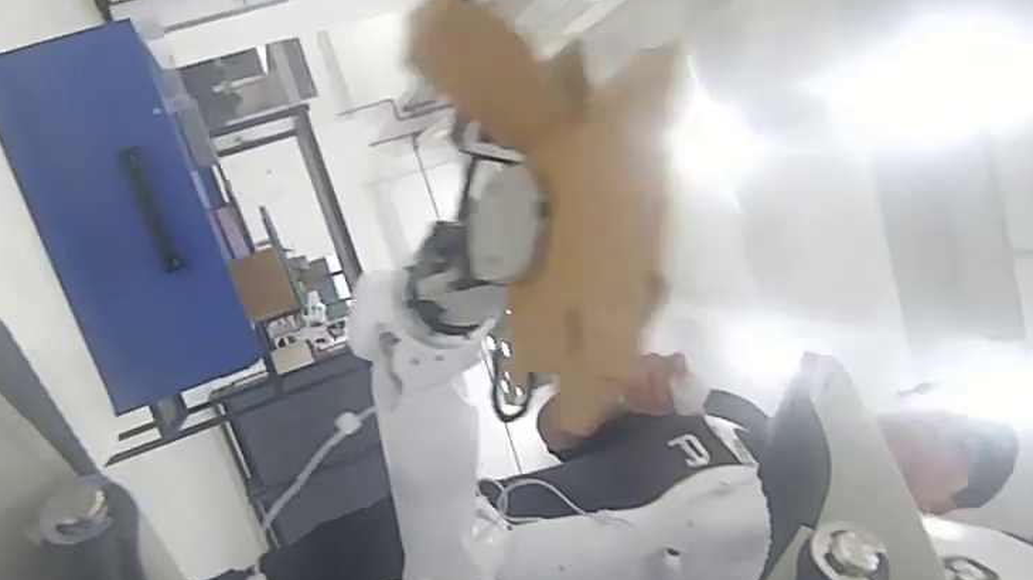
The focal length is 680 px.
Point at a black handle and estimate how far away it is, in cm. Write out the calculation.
Pixel: (130, 157)
Edges: (128, 148), (174, 271)
Apparent span = √((174 − 128)² + (271 − 148)²) = 131 px
Actual span ≈ 13.7 cm
Depth = focal length × actual span ÷ apparent span = 680 × 13.7 ÷ 131 = 71.1 cm
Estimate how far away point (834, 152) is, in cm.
529.1
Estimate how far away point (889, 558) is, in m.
0.09
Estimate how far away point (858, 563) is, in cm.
8.0
